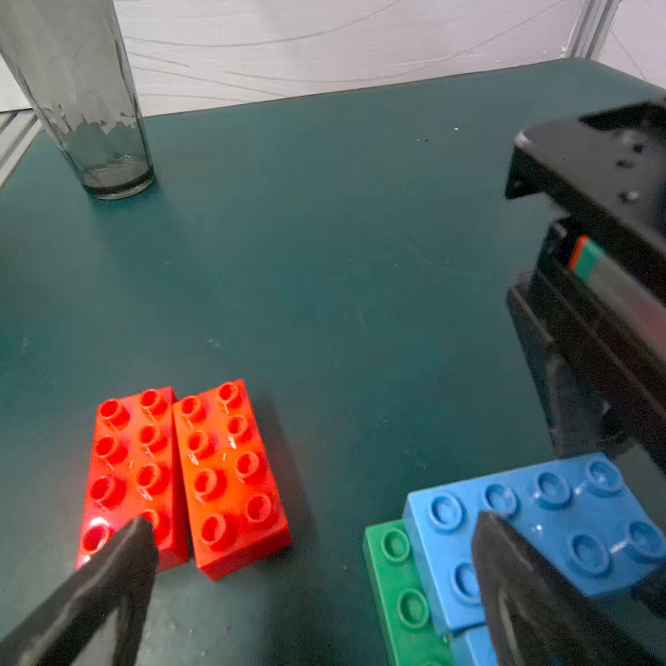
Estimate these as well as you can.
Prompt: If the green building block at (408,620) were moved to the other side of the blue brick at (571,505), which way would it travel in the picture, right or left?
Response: Right

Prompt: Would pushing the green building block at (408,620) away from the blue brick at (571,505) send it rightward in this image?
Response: No

